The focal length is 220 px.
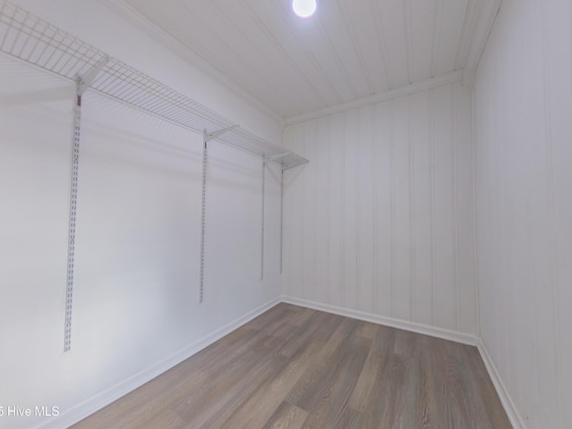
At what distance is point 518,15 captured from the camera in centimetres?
101

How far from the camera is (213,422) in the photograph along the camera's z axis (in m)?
1.14

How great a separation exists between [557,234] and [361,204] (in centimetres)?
159

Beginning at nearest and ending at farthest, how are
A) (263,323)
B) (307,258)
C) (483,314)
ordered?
1. (483,314)
2. (263,323)
3. (307,258)

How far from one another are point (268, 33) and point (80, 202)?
159 cm

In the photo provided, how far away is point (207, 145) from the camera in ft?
6.10

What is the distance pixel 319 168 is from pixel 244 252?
4.27 feet

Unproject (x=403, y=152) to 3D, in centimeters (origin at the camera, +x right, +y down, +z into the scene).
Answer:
(117, -62, 213)

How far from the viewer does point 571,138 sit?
0.68 m

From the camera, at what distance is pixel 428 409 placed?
120 cm

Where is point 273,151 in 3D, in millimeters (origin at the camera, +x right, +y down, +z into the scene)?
(-135, -694, 2389)

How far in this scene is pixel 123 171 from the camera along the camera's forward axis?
4.39ft

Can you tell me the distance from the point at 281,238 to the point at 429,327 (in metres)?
1.78

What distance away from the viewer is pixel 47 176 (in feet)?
3.51

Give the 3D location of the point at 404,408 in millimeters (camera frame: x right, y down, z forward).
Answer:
(673, 1100, 1211)

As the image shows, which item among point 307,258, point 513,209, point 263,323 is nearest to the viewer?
point 513,209

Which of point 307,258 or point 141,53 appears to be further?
point 307,258

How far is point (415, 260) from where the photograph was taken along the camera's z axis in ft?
6.73

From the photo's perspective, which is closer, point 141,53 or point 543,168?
point 543,168

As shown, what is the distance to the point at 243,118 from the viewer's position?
2.24 meters

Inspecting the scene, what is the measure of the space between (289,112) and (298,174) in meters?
0.77

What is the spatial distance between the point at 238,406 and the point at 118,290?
972 millimetres

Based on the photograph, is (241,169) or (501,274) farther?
(241,169)
